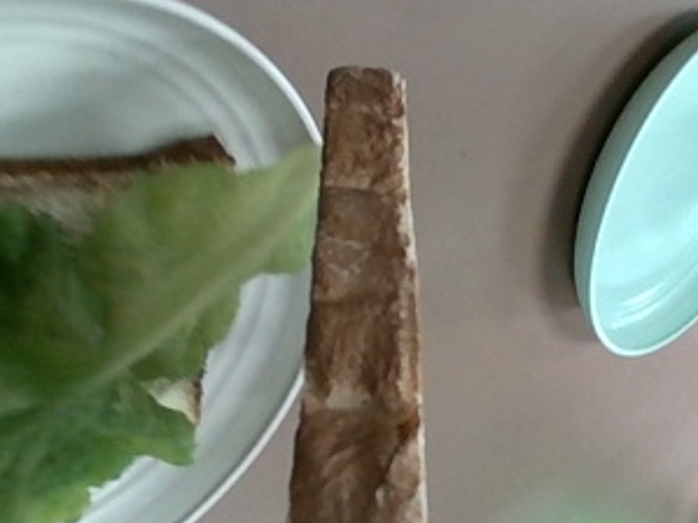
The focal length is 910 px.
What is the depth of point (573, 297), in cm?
49.1
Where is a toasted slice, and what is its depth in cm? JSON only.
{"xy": [358, 507], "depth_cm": 11.7}
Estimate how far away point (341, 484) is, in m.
0.12
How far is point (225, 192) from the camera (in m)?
0.26
